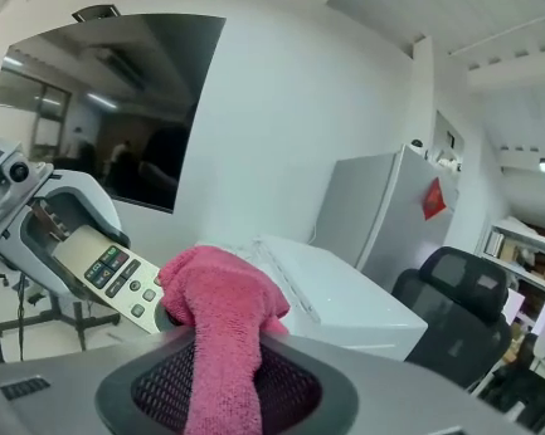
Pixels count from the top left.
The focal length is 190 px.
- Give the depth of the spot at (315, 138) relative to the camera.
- Roughly 1195 mm
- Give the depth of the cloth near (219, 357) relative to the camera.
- Roughly 66 mm
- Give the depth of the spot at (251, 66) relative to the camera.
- Roughly 1028 mm
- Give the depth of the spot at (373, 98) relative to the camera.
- Roughly 1231 mm
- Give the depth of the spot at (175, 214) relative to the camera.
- Roughly 1072 mm
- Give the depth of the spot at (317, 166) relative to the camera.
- Roughly 1231 mm
